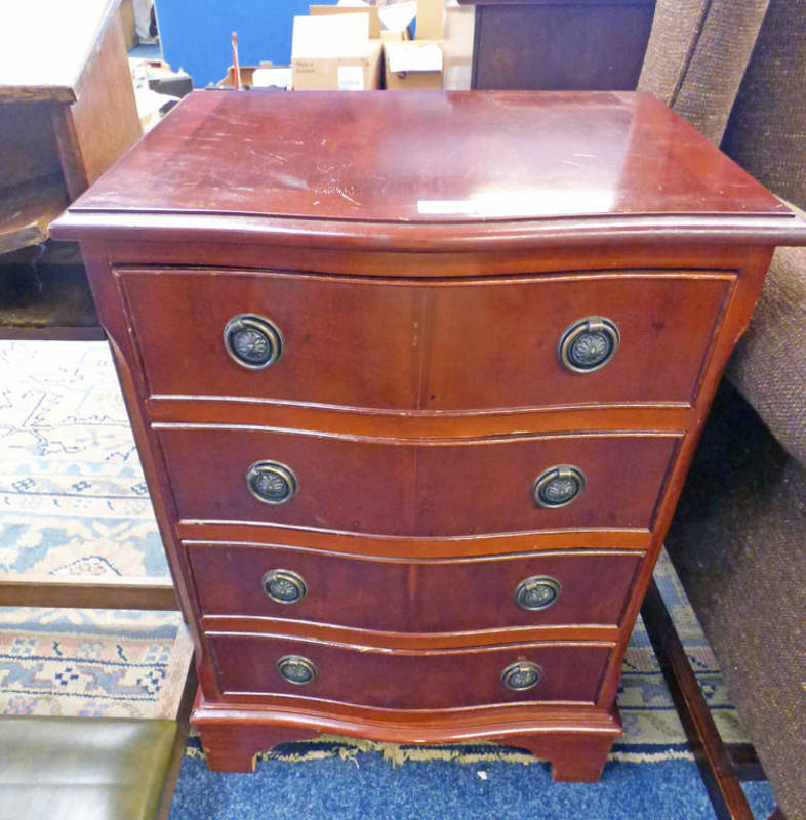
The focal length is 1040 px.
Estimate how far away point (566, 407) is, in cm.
71.8
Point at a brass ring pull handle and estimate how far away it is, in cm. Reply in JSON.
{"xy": [589, 344], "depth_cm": 68.6}
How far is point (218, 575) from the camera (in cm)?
83.5
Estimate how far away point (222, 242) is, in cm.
64.1
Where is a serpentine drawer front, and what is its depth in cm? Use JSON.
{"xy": [426, 335], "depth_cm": 67.8}
